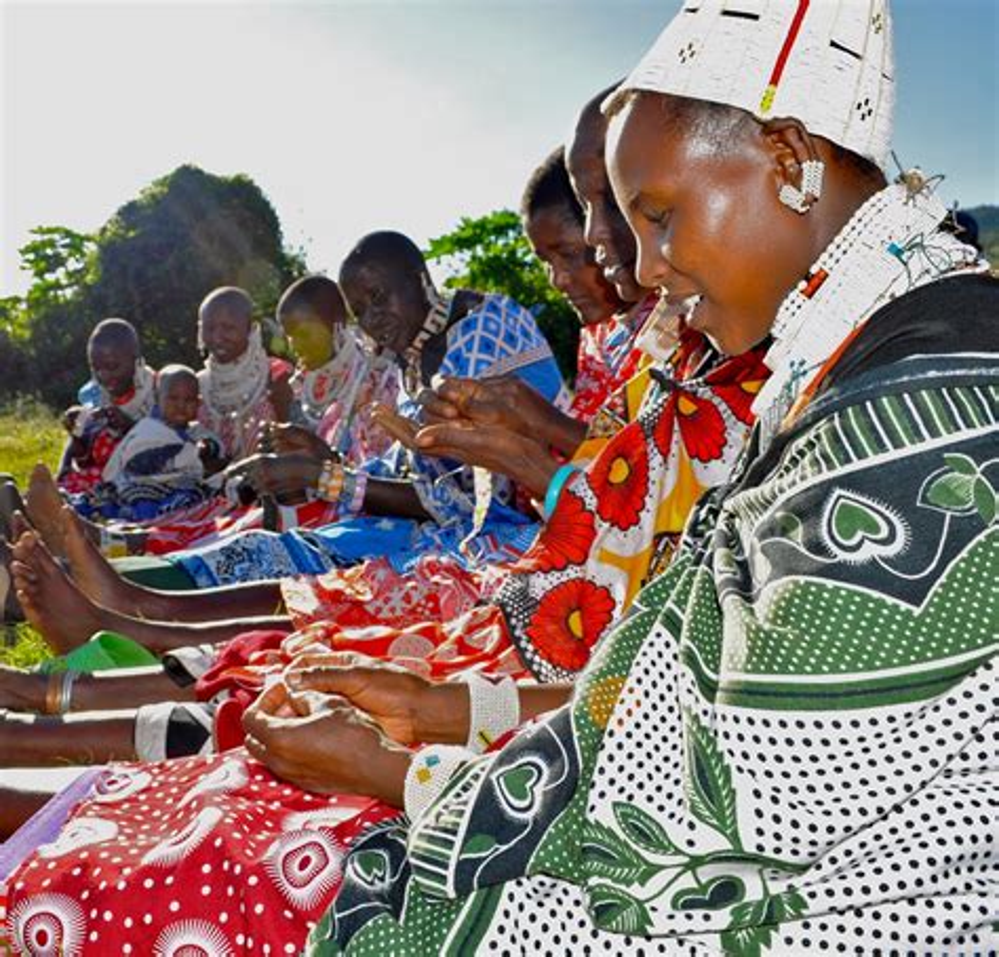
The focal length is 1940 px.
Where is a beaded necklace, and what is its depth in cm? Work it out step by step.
Pixel: (856, 287)
Opposite edges: (753, 409), (936, 199)
Size in the image = √((936 − 753)² + (409 − 199)²) = 279 px
Real size ≈ 22.4 cm
Distance from the camera = focal length × real size ÷ size in the image = 1940 × 22.4 ÷ 279 = 155.8 cm
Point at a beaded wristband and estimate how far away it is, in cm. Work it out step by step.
Pixel: (431, 776)
Opposite edges: (407, 814), (456, 745)
Size in the image = √((456 − 407)² + (814 − 745)²) = 85 px
Real size ≈ 7.5 cm
Distance from the camera = focal length × real size ÷ size in the image = 1940 × 7.5 ÷ 85 = 171.2 cm
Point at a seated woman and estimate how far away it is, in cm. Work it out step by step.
Pixel: (770, 587)
Opposite edges: (635, 949), (879, 5)
Size in the image = √((879 − 635)² + (949 − 5)²) = 975 px
Real size ≈ 73.5 cm
Distance from the camera = focal length × real size ÷ size in the image = 1940 × 73.5 ÷ 975 = 146.2 cm
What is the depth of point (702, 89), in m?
1.595
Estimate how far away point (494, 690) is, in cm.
197.2
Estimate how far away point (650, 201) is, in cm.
161.8
